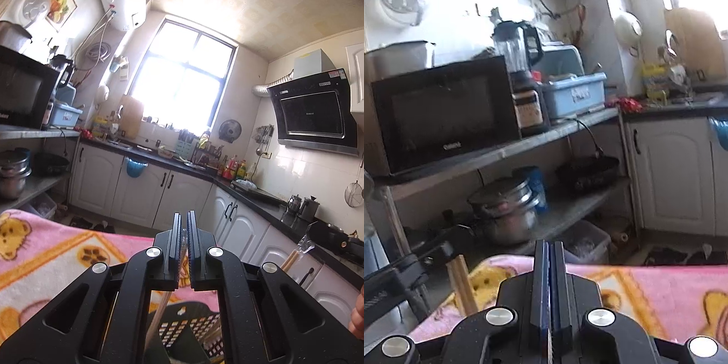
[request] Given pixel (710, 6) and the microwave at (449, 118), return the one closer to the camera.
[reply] microwave at (449, 118)
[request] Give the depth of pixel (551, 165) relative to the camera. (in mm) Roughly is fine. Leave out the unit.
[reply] 1737
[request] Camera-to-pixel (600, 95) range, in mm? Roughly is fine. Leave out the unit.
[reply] 1520
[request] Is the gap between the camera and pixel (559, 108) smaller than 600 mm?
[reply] no
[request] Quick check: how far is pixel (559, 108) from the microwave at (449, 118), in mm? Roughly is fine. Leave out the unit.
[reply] 585
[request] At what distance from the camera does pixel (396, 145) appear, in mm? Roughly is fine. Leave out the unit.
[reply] 795
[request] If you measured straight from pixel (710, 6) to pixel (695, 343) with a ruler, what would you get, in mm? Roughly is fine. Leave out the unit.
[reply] 2107
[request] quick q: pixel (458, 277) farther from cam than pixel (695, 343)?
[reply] yes
